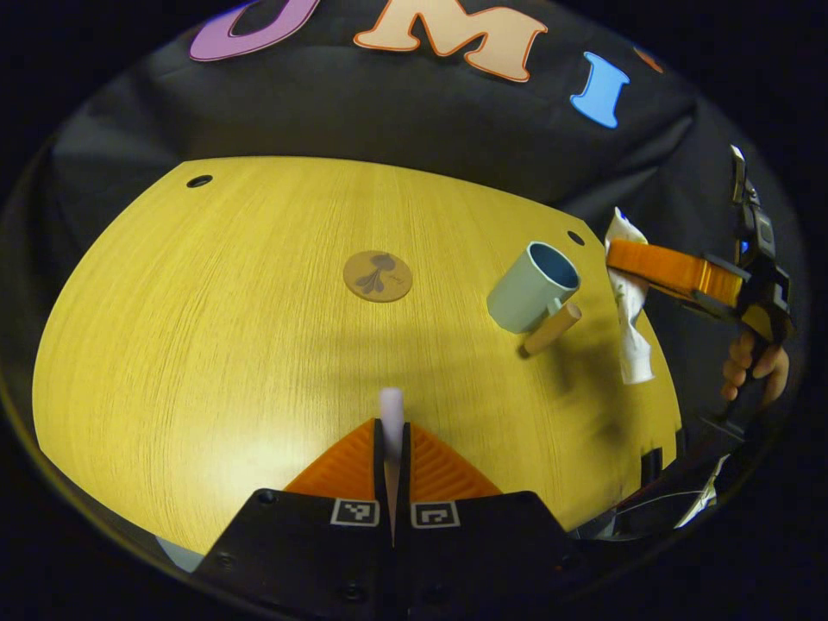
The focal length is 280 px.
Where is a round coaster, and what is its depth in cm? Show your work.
Pixel: (377, 275)
Edge pixels: (342, 277), (412, 277)
Size in pixels = 412 - 342 = 70 px
Actual size ≈ 7.3 cm
Distance = focal length * actual size / size in pixels = 280 * 7.3 / 70 = 29.2 cm
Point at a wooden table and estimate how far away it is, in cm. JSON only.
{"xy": [207, 345], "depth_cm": 19.3}
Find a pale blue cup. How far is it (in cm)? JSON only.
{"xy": [533, 288], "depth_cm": 22.7}
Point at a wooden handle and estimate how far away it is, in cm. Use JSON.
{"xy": [551, 329], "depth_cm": 21.3}
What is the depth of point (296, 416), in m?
0.18
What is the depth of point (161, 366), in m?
0.17
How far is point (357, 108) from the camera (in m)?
0.31
